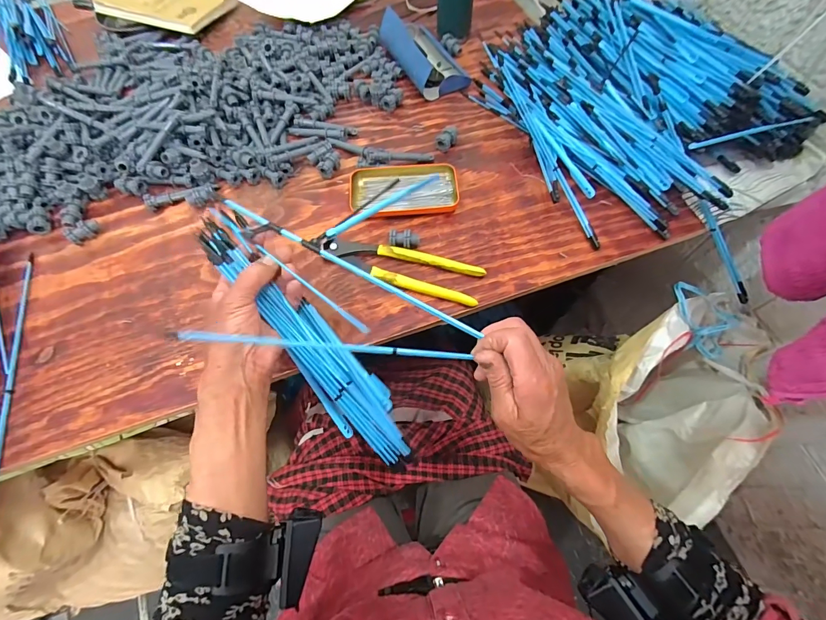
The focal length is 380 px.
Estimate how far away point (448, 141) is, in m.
0.552
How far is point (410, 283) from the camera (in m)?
0.467
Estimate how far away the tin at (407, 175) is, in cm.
52.7
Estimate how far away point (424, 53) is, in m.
0.598
